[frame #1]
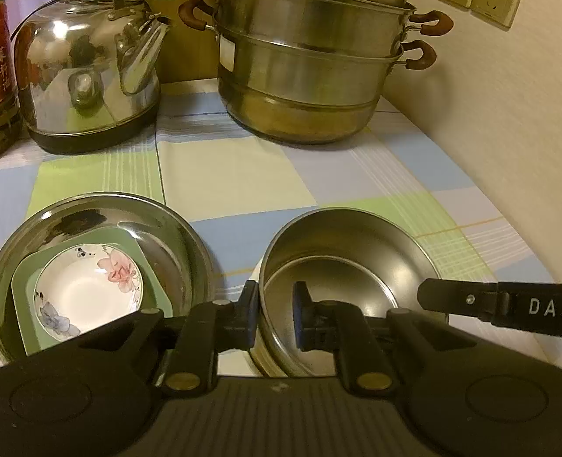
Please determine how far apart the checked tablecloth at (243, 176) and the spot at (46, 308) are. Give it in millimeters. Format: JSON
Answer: {"answer_mm": 264}
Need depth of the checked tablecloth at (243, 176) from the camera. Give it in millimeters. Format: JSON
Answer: {"answer_mm": 389}
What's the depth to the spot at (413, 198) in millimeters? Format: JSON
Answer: {"answer_mm": 410}
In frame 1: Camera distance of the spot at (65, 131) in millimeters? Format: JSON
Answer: {"answer_mm": 342}
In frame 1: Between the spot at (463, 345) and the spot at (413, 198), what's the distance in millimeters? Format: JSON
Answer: {"answer_mm": 367}
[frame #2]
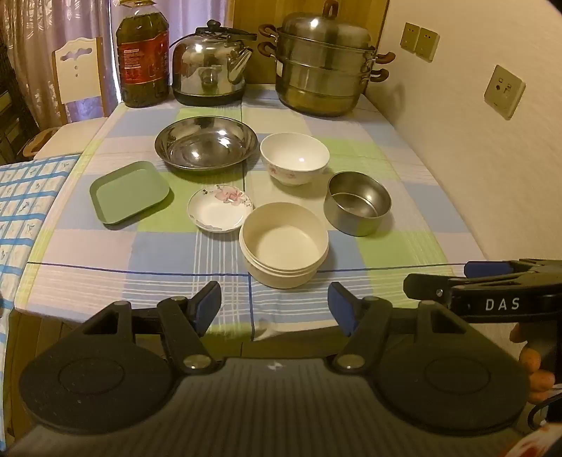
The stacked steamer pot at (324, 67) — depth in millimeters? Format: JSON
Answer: {"answer_mm": 559}
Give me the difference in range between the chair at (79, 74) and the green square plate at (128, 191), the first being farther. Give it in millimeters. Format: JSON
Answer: {"answer_mm": 597}
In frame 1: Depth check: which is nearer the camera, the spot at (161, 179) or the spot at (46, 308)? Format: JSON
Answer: {"answer": "spot at (46, 308)"}
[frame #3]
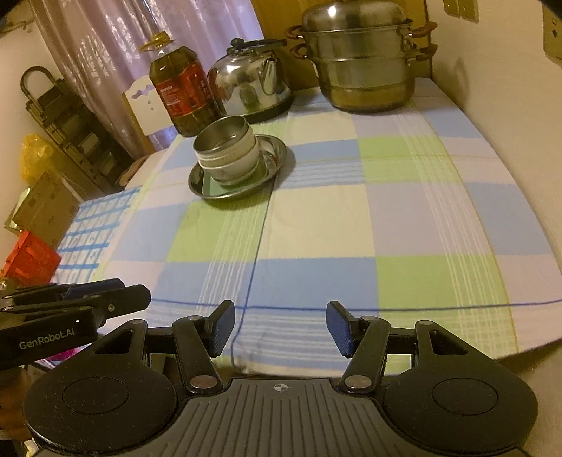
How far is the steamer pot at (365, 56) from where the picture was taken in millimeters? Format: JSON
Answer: {"answer_mm": 420}
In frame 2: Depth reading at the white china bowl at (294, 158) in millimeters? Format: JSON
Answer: {"answer_mm": 484}
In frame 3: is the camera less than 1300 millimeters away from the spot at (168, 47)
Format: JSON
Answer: {"answer": true}
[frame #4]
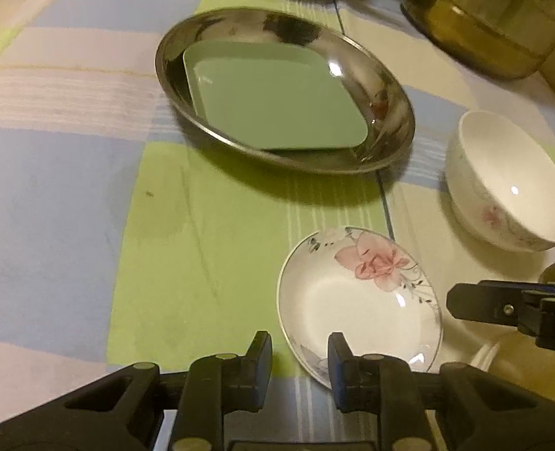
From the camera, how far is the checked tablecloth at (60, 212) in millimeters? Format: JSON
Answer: {"answer_mm": 197}
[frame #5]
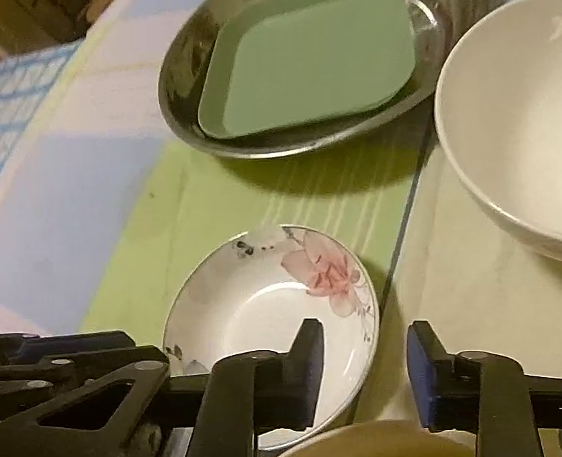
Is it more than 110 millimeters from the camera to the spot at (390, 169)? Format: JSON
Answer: {"answer": true}
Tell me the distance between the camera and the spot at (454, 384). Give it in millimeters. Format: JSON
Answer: {"answer_mm": 89}
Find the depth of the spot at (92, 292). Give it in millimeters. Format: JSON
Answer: {"answer_mm": 295}
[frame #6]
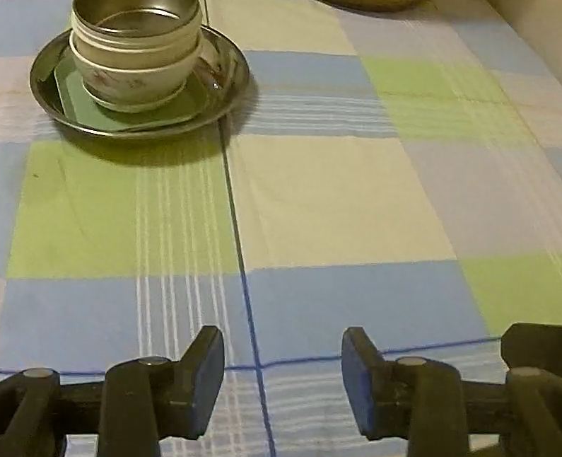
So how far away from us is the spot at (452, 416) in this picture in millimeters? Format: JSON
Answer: {"answer_mm": 80}
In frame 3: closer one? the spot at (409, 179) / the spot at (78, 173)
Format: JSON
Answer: {"answer": "spot at (409, 179)"}
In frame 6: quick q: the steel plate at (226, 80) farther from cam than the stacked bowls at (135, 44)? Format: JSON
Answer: {"answer": true}
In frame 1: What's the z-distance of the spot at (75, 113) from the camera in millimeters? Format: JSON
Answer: {"answer_mm": 330}
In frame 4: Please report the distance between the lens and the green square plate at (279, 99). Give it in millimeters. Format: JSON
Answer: {"answer_mm": 291}
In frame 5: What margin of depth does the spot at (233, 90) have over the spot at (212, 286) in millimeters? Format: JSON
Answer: {"answer_mm": 69}
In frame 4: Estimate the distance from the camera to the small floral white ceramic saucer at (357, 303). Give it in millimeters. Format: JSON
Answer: {"answer_mm": 215}
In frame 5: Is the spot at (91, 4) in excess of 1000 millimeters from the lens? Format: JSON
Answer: {"answer": true}
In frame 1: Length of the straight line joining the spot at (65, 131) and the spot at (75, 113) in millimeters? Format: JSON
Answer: {"answer_mm": 30}
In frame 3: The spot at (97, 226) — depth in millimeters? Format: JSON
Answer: {"answer_mm": 1162}
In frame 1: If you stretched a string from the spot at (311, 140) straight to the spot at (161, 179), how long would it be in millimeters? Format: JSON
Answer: {"answer_mm": 205}
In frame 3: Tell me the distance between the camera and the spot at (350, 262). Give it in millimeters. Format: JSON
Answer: {"answer_mm": 328}
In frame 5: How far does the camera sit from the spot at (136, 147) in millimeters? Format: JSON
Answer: {"answer_mm": 348}
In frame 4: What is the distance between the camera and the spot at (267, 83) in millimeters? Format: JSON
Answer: {"answer_mm": 300}
